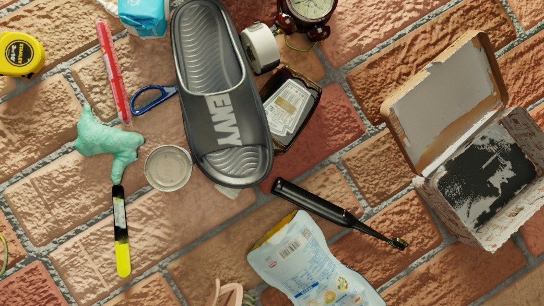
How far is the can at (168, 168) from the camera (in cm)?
59.5
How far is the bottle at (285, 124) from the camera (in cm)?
65.9
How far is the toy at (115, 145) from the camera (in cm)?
63.7
